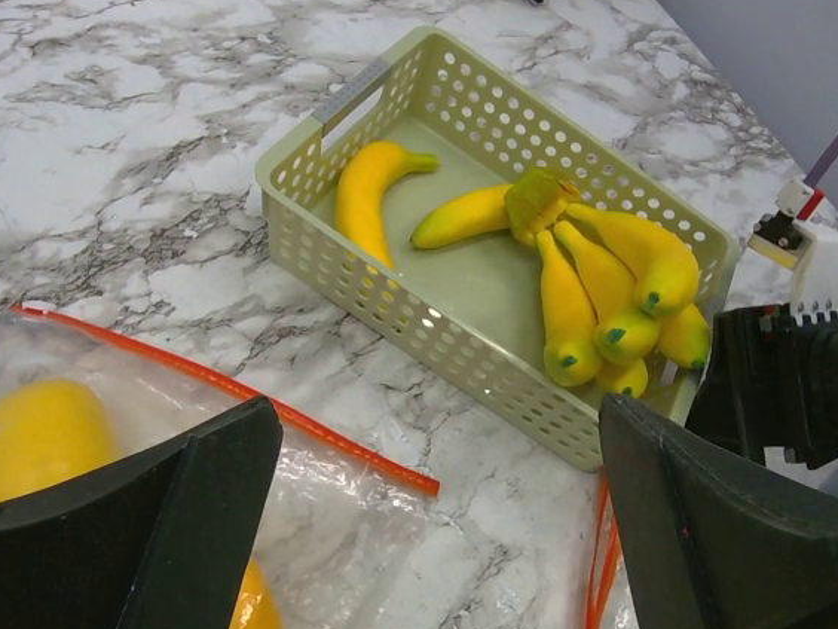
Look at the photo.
- The food at (571, 357): how far in front of the fingers, along the direction the hand points?
a: 129 millimeters b: 191 millimeters
- a
- Must the jaws be moved left so they line up with the food at (571, 357)?
a: Yes b: No
- b
- I need to line up with the perforated pale green tray at (471, 283). How far sideways in mm?
- Right by 14 millimeters.
- In gripper-forward terms, how far away is the perforated pale green tray at (471, 283) from the tips?
a: 965 millimeters b: 231 millimeters c: 113 millimeters d: 472 millimeters
- b
